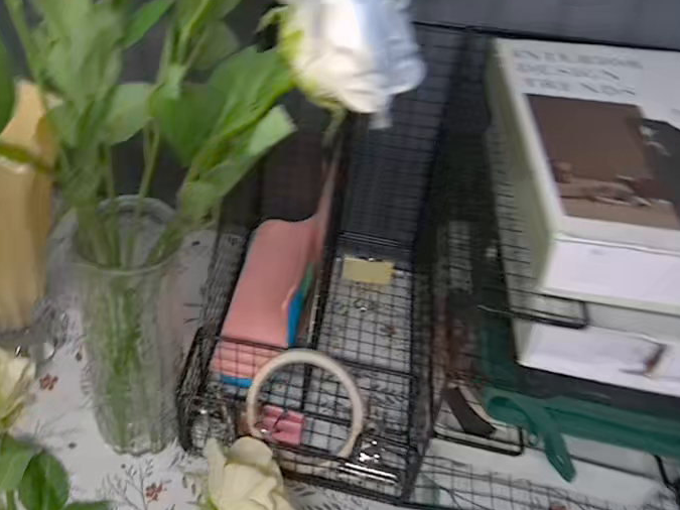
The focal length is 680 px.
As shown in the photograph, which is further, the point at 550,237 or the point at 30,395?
the point at 30,395

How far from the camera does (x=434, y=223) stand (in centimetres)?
75.7

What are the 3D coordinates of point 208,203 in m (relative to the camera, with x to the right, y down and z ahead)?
(-0.077, -0.028, 0.378)

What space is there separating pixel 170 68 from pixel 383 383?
0.35 m

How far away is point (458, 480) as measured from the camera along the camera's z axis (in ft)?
1.94

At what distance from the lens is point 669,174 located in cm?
48.9

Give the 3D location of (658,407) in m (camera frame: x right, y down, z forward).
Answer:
(0.205, 0.092, 0.501)

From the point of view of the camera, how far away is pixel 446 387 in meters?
0.62

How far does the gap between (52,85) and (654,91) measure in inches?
18.25

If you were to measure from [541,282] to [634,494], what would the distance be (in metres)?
0.22

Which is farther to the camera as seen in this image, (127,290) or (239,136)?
(127,290)

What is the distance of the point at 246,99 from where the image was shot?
381 mm

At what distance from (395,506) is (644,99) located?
1.167 ft

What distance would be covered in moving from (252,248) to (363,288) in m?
0.13

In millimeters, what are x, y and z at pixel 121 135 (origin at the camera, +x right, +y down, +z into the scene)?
(-153, -77, 446)

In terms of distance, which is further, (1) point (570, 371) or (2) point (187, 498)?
(2) point (187, 498)

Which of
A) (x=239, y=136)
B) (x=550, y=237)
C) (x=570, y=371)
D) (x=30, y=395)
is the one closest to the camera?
(x=239, y=136)

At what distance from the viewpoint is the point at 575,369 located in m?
0.49

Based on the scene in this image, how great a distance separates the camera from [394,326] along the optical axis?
28.14 inches

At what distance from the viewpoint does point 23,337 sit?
61.5 centimetres

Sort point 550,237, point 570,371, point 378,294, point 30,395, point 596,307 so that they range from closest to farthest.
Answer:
point 550,237, point 596,307, point 570,371, point 30,395, point 378,294

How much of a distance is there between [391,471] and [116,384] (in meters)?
0.23

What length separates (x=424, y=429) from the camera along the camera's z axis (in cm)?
58.8
